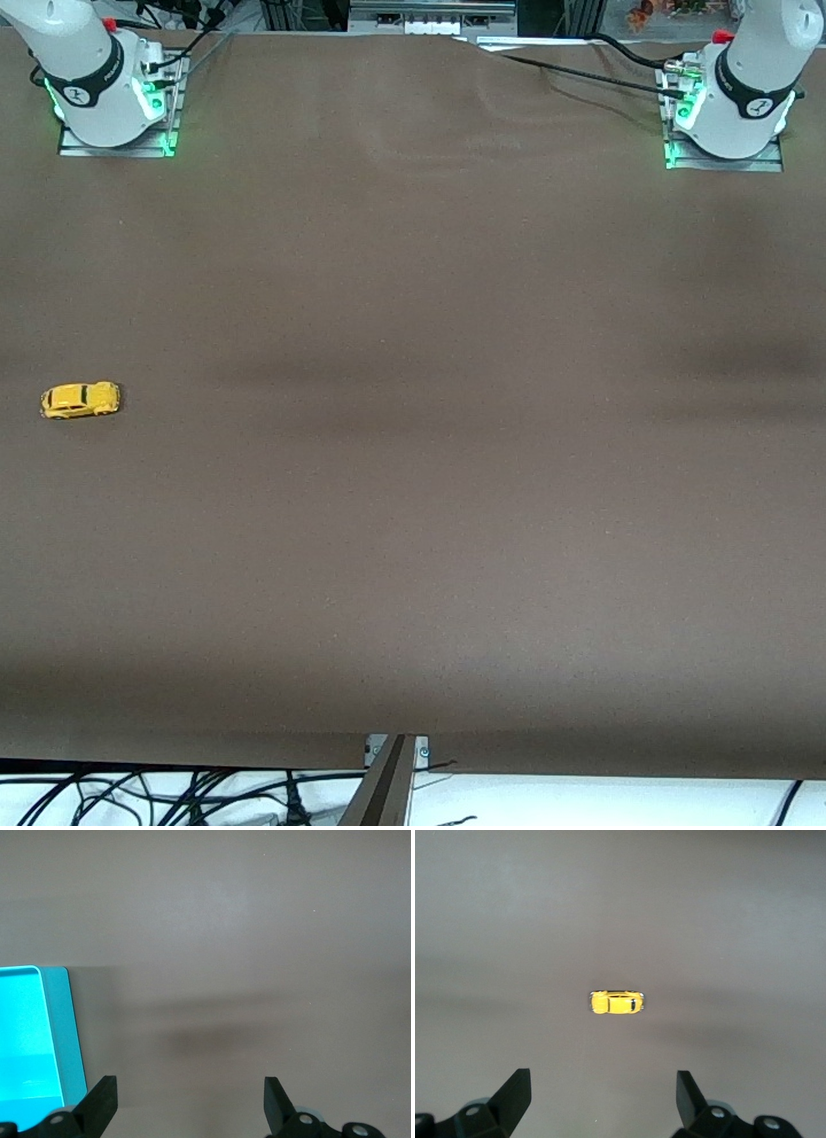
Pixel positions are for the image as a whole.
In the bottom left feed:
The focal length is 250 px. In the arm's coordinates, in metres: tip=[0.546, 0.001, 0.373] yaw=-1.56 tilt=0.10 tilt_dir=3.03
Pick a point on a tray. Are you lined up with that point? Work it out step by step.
Tray: pixel (64, 1022)
Going straight down, the gripper lands at: (204, 983)
Gap right in the picture ≈ -0.285 m
Gap up in the picture ≈ -0.067 m
Picture right, in the arm's axes = (cos(yaw), sin(yaw)) = (cos(-1.56), sin(-1.56)) = (0.011, -1.000)
Picture up, in the arm's axes = (-sin(yaw), cos(yaw)) = (1.000, 0.011)
Move = gap right * picture right + gap up * picture up = -0.285 * (0.011, -1.000) + (-0.067) * (1.000, 0.011) = (-0.070, 0.284) m
Goal = tip + move = (0.546, 0.001) + (-0.070, 0.284) = (0.476, 0.285) m
Distance to move = sqrt((-0.070)^2 + 0.284^2) = 0.292 m
Lined up (within 0.02 m)? 0.292 >= 0.02, so no
